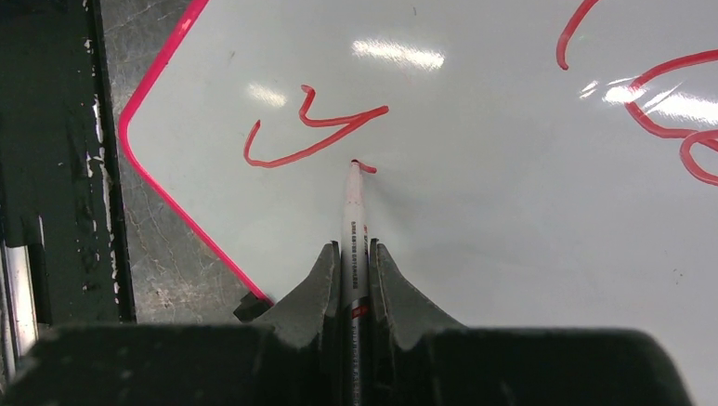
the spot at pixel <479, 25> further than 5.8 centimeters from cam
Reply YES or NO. YES
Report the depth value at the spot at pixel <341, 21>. Approximately 15.9 centimeters.
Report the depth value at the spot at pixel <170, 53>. Roughly 19.0 centimeters.
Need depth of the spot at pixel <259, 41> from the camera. Roughly 17.4 centimeters.
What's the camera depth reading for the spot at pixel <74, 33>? It's 24.7 centimeters away.
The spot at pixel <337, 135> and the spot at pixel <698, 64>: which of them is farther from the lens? Farther: the spot at pixel <337, 135>
